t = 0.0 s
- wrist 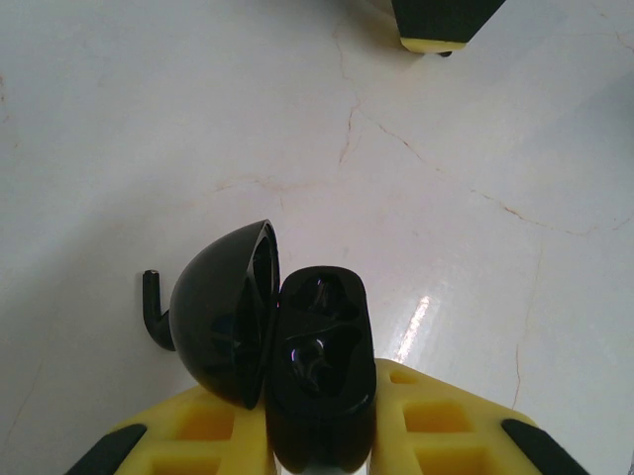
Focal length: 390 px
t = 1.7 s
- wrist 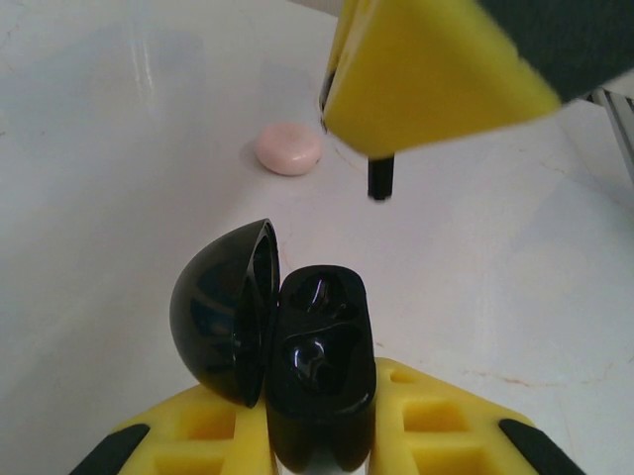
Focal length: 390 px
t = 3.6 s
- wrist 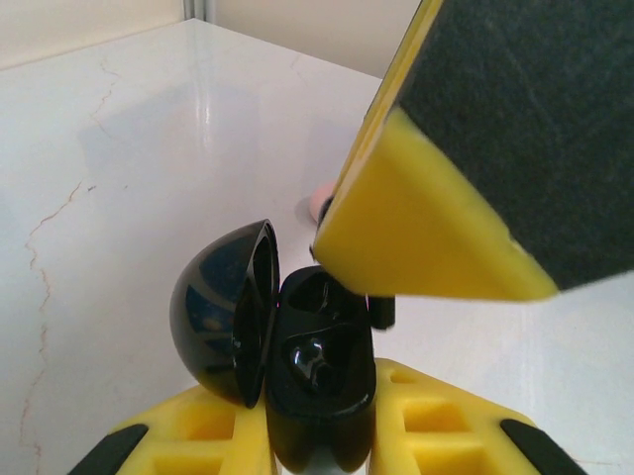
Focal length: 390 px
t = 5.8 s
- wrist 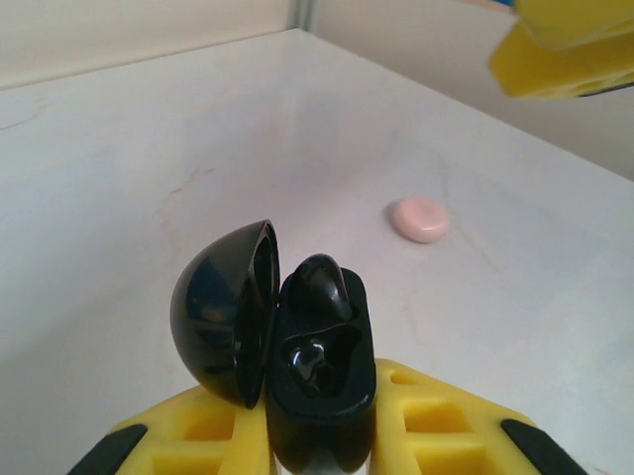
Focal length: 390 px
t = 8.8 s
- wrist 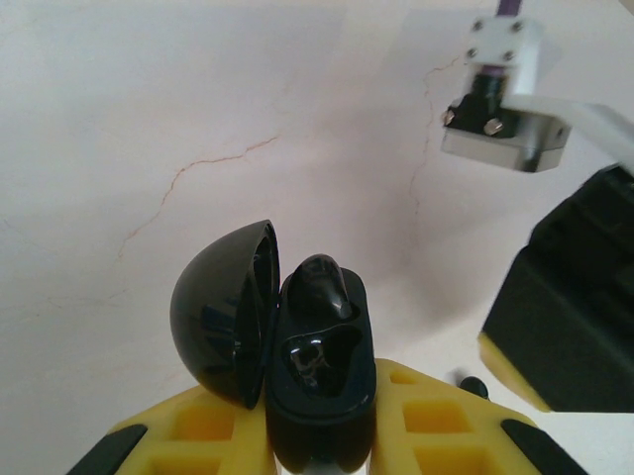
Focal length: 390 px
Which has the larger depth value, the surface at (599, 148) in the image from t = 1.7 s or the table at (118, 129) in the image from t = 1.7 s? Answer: the surface at (599, 148) in the image from t = 1.7 s
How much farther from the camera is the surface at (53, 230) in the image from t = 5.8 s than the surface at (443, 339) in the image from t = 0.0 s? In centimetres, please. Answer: 9.1cm
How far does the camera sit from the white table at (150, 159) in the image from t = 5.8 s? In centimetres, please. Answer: approx. 35.6cm
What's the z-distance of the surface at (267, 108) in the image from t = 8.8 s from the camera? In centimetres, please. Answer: approx. 27.7cm
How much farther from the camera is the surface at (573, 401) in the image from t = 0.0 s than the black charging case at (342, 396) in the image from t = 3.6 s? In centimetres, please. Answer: 13.7cm
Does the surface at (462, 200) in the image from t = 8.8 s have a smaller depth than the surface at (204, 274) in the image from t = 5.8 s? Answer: no
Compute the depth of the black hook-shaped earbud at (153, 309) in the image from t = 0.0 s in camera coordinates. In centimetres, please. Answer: approx. 14.6cm
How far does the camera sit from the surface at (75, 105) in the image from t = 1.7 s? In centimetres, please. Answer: approx. 29.9cm
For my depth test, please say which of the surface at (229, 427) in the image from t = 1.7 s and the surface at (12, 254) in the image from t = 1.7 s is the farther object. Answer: the surface at (12, 254) in the image from t = 1.7 s
